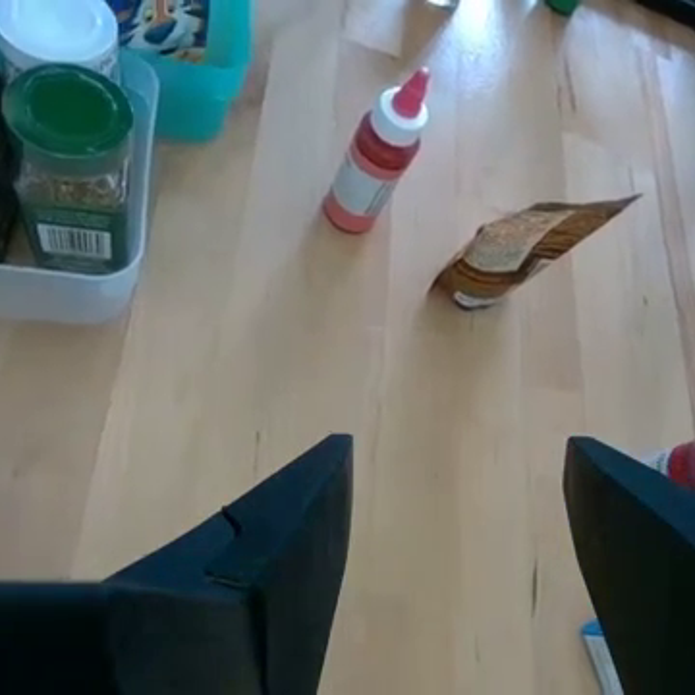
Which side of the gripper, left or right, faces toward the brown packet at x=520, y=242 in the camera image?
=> right
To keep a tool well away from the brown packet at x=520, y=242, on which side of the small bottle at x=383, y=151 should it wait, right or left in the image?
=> left
